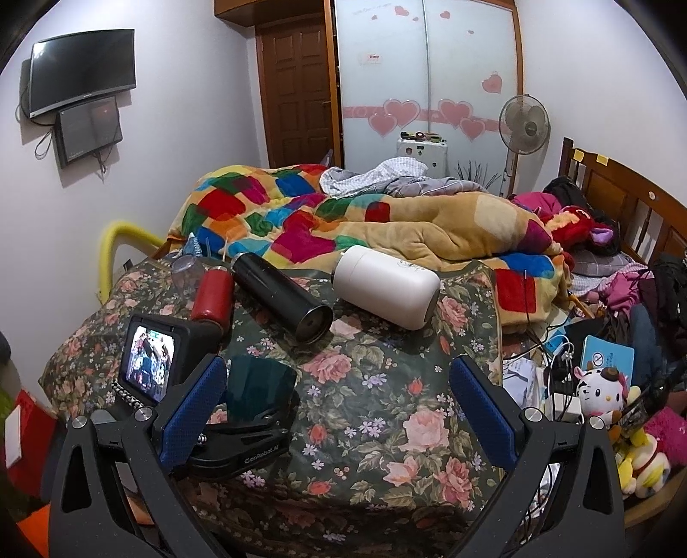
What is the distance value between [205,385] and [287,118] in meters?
2.996

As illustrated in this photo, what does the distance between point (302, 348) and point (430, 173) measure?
174.3cm

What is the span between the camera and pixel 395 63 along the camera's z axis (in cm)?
148.8

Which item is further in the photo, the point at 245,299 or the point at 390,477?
the point at 245,299

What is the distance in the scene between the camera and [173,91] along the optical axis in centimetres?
124.6

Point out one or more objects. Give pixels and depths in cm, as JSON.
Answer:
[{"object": "colourful blanket", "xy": [343, 214], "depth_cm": 84.1}]

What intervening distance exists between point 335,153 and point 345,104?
44.5cm

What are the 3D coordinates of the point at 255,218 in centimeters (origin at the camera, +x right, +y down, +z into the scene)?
(-27.6, -22.6, 87.4)

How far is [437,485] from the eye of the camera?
7.72 inches

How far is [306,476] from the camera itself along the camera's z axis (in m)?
0.219

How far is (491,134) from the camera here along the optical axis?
1.630 meters

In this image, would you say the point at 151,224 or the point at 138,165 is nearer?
the point at 138,165

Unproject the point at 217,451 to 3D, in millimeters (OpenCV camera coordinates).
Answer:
(-74, 106, 131)

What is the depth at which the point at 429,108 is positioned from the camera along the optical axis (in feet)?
5.433

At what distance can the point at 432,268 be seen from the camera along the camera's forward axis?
608 millimetres

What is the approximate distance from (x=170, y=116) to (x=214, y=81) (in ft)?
2.318

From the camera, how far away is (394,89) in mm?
1630
